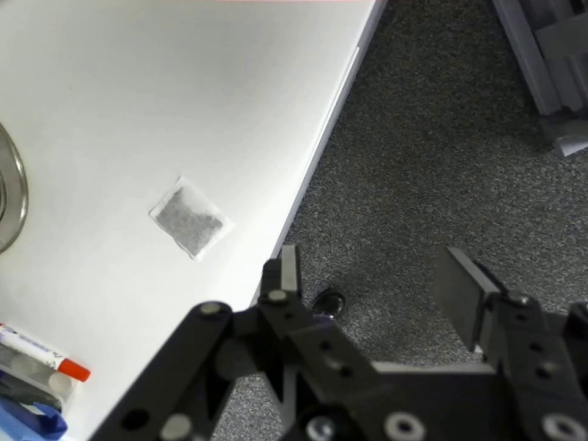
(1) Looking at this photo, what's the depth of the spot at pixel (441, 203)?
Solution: Looking through the camera, the spot at pixel (441, 203) is about 1413 mm away.
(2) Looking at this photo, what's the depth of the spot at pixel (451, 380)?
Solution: Looking through the camera, the spot at pixel (451, 380) is about 96 mm away.
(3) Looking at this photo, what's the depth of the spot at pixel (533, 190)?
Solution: Looking through the camera, the spot at pixel (533, 190) is about 1370 mm away.
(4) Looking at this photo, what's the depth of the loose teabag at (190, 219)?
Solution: Looking through the camera, the loose teabag at (190, 219) is about 494 mm away.
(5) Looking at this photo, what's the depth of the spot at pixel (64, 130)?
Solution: Looking through the camera, the spot at pixel (64, 130) is about 487 mm away.
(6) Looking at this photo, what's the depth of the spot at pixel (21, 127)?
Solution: Looking through the camera, the spot at pixel (21, 127) is about 494 mm away.
